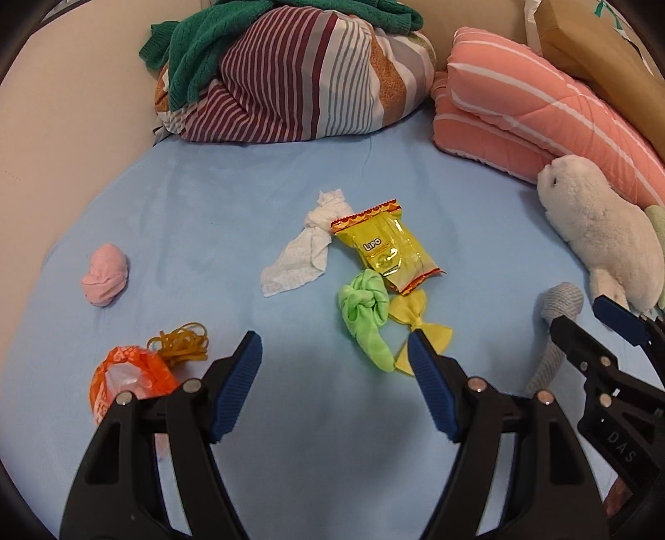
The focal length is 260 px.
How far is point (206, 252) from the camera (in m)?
0.237
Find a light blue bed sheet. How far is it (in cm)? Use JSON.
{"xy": [336, 450], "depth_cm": 13.6}
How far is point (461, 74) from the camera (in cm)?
20.6
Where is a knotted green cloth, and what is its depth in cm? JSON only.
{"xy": [363, 300], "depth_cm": 17.5}
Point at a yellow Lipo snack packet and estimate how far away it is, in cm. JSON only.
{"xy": [386, 246], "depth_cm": 20.1}
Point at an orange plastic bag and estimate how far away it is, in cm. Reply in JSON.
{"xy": [132, 368], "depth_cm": 11.8}
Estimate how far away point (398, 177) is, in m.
0.295
